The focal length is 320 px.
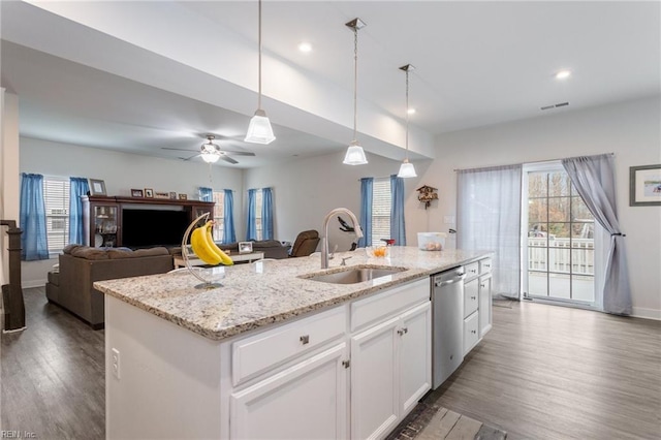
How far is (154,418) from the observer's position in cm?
127

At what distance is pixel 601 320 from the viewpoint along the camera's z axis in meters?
3.89

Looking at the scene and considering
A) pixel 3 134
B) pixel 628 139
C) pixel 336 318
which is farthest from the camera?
pixel 628 139

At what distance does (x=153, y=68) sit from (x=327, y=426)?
248 cm

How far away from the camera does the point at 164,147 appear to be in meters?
6.53

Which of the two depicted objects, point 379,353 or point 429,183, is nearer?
point 379,353

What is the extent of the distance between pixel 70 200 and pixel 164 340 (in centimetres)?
687

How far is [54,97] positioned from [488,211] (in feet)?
19.6

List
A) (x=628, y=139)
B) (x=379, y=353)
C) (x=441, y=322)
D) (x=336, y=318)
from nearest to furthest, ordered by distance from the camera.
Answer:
(x=336, y=318) → (x=379, y=353) → (x=441, y=322) → (x=628, y=139)

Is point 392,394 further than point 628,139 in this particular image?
No

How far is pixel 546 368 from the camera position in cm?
268

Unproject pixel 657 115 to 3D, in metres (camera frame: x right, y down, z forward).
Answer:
(3.98, -1.28, 3.90)

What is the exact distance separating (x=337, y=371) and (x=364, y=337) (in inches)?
8.9

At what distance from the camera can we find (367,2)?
2.25m

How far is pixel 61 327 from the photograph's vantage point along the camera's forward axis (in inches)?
141

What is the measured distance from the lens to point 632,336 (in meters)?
3.38

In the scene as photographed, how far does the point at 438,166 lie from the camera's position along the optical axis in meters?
5.56

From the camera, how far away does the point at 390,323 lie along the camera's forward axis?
1.76 meters

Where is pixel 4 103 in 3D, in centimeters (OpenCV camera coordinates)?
(-352, -125, 347)

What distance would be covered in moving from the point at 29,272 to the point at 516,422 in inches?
306

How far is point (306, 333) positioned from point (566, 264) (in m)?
4.91

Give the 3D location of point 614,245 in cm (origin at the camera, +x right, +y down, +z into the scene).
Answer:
(362, 32, 410)

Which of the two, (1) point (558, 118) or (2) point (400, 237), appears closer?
(1) point (558, 118)
